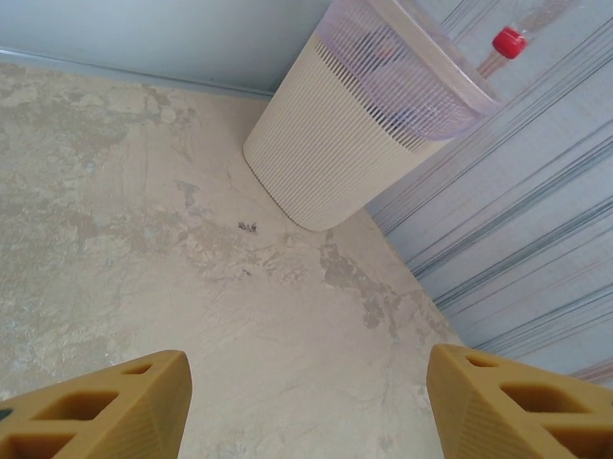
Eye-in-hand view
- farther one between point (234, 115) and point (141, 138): point (234, 115)
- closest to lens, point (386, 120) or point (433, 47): point (433, 47)
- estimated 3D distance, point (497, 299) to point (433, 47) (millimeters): 516
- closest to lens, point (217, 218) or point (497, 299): point (217, 218)
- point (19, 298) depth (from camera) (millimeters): 288
